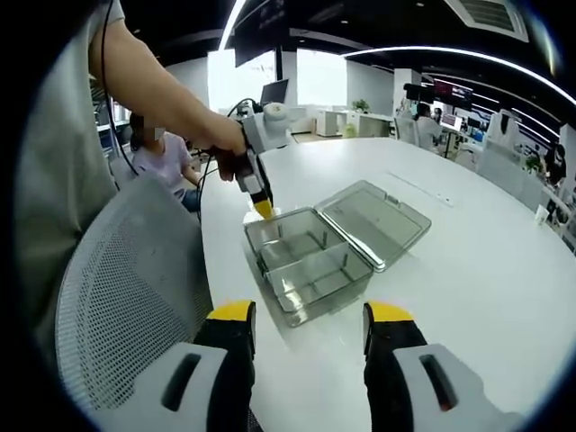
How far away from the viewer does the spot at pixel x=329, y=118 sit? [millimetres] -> Approximately 4042 millimetres.
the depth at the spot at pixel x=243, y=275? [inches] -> Approximately 10.3 inches.
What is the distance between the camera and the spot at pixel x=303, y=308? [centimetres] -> Approximately 17.4 centimetres.
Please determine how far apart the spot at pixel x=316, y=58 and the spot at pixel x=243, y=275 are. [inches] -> Approximately 201.3 inches.
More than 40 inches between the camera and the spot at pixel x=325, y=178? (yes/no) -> No.
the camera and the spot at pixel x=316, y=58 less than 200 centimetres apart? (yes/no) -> No.
